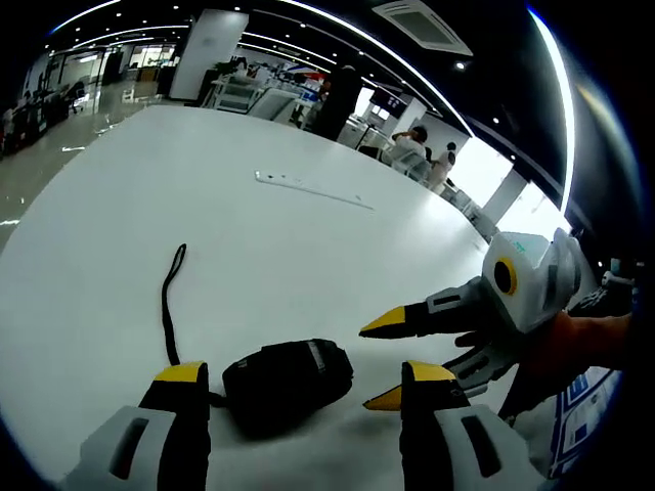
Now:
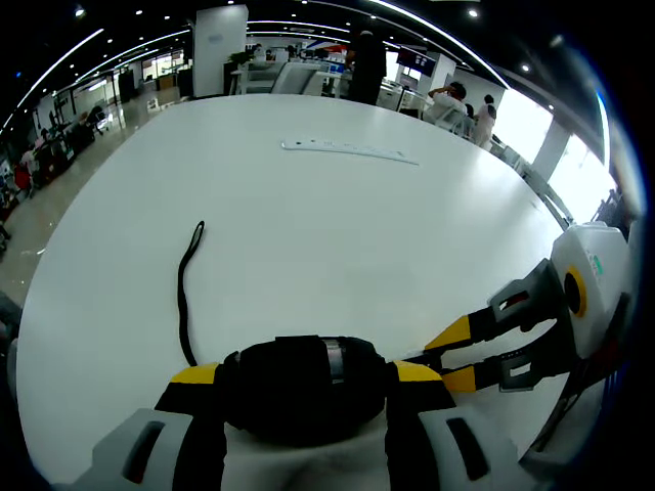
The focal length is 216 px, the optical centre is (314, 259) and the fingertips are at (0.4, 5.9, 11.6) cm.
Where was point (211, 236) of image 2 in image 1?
[192, 259]
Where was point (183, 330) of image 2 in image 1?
[170, 346]
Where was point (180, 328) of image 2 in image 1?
[167, 344]
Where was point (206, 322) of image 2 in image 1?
[190, 337]
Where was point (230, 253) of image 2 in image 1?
[210, 278]
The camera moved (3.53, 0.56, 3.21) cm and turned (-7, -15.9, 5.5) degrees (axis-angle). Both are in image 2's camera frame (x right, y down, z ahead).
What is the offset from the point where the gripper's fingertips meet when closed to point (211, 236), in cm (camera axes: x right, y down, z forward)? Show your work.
Match in image 1: (192, 259)
Lens distortion: too large to triangulate
Depth by eye ≈ 20.9 cm
Right of the camera ≈ -10.9 cm
Down from the camera ≈ -2.4 cm
From the fingertips = (right, down, depth) - fingertips = (-10.9, -2.4, 20.9) - (0.4, 5.9, 11.6) = (-11.3, -8.3, 9.3) cm
Is that point where the fingertips would close? no
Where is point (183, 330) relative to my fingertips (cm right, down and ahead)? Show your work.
Match in image 1: (170, 346)
Lens distortion: large, but it has little effect on this depth
Without the rotation = (170, 346) rotated by (7, 15.9, -5.5) degrees = (254, 317)
Disparity in x = 254 - 183 = 71 px
Pixels from centre = 254 - 314 = -60 px
Depth = (focal length × move right - pixels from centre × move ahead) / disparity = (216 × 3.53 - (-60) × 3.21) / 71 = (762.48 - (-192.6)) / 71 = 955.08 / 71 = 13.5 cm
Right of the camera ≈ -9.9 cm
Down from the camera ≈ 5.4 cm
From the fingertips = (right, down, depth) - fingertips = (-9.9, 5.4, 13.5) - (0.4, 5.9, 11.6) = (-10.3, -0.5, 1.9) cm
Is that point where the fingertips would close? no
